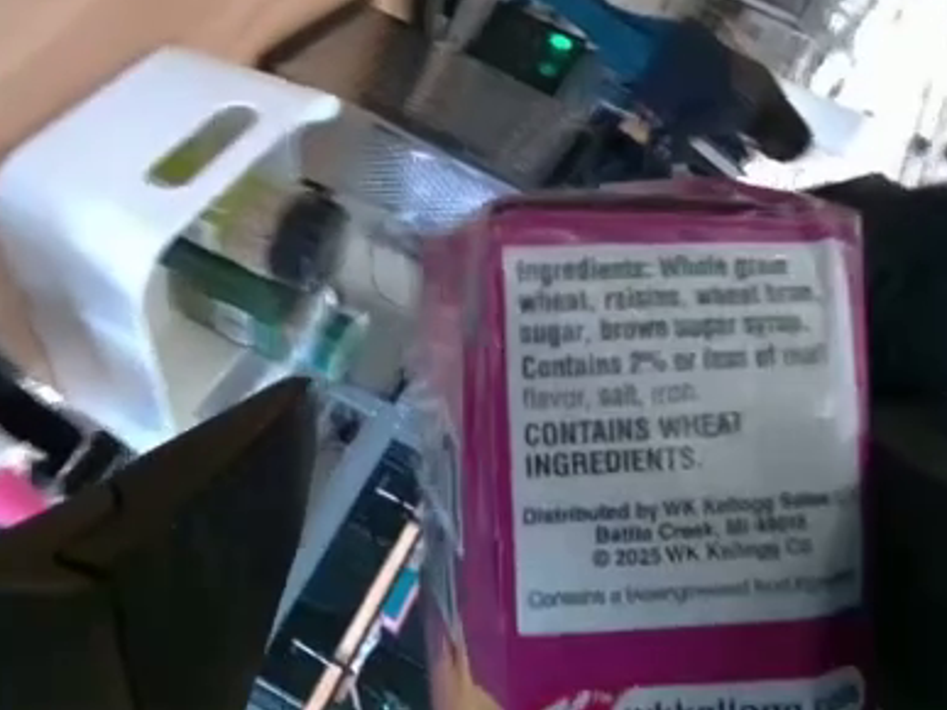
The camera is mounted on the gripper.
[request] how far left-right is the pink packet at pixel 642,385 relative to the hand
[reply] right 0.005 metres
[request] How far should the fingers shift up or down, in the wrist frame, to be in line with the pink packet at pixel 642,385?
[reply] up 0.019 metres
